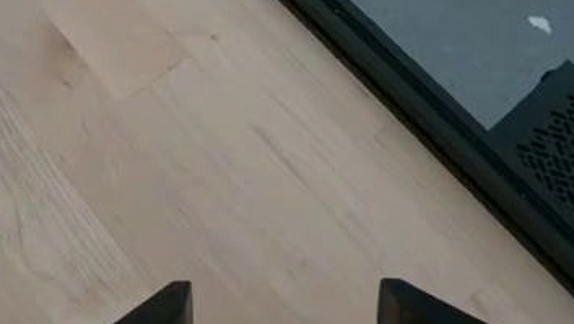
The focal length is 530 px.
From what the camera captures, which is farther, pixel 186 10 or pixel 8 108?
pixel 186 10

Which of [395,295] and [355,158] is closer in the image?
[395,295]

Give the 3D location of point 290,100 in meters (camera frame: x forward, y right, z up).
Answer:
(0.295, 0.001, 0.033)

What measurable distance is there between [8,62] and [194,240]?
15.2 cm

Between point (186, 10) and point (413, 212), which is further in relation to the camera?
point (186, 10)

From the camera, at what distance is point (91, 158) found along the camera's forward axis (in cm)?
27.5

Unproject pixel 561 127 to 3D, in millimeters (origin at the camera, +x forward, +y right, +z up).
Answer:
(612, 298, 35)

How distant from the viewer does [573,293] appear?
0.262 meters

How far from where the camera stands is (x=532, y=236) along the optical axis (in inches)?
10.42

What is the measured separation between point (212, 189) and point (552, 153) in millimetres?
454

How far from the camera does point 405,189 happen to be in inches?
11.00

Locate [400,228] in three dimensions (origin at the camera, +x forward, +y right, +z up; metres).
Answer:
(0.271, 0.057, -0.034)

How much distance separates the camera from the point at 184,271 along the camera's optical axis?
25.5 centimetres

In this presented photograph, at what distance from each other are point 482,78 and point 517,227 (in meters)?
1.119

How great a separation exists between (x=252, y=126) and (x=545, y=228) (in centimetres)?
15.2

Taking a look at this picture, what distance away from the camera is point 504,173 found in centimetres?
26.8

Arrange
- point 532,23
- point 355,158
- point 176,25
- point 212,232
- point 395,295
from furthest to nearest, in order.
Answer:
point 532,23
point 176,25
point 355,158
point 212,232
point 395,295

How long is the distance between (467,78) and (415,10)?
22.1 centimetres

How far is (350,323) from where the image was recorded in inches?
9.89

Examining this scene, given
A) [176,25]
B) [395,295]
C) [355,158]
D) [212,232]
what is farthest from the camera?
[176,25]

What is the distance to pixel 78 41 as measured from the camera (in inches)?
11.89

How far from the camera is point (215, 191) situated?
272mm

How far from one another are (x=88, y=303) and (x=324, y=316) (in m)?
0.115
